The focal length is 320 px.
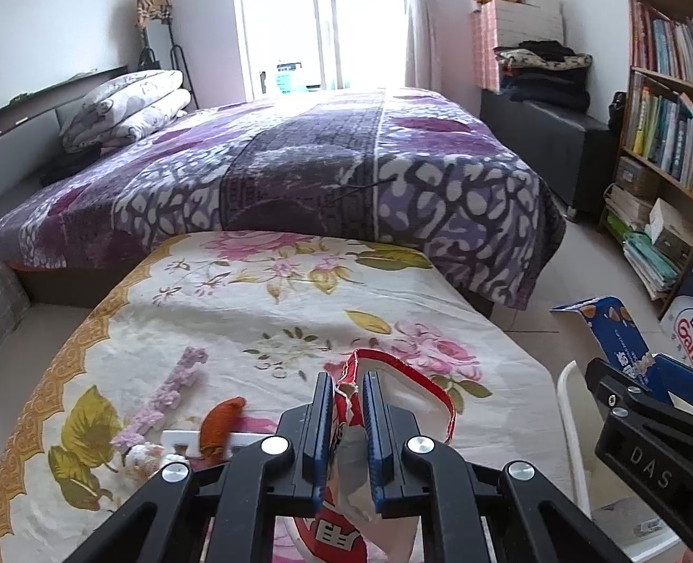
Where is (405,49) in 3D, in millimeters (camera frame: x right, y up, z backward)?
(409, 1651, -1842)

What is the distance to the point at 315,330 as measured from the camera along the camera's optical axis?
326 mm

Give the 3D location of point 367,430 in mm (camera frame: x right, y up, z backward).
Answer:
(6, -43, -87)

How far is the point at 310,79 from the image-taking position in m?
2.249

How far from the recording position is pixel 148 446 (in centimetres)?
20.0

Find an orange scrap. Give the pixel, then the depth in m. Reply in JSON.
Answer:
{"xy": [220, 422], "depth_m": 0.232}

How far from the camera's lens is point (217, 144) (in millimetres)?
691

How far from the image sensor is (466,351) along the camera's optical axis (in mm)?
313

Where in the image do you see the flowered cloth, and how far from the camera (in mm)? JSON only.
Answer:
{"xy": [260, 324], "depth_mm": 336}

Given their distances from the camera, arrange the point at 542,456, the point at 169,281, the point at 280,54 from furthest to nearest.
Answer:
the point at 280,54 > the point at 169,281 > the point at 542,456

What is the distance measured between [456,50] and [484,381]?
2397 mm

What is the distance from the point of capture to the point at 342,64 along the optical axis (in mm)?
2086

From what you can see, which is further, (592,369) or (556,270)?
(556,270)

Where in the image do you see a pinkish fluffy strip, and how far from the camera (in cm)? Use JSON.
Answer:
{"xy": [165, 398], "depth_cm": 25.9}

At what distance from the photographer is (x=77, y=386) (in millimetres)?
278

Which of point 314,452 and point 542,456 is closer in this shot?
point 314,452

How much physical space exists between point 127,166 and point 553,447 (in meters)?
1.088

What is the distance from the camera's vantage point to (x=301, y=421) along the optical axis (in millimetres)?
85

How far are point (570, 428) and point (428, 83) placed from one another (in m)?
2.329

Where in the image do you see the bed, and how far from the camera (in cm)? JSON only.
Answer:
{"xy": [302, 177], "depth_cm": 49.2}

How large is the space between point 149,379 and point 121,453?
9.0 cm
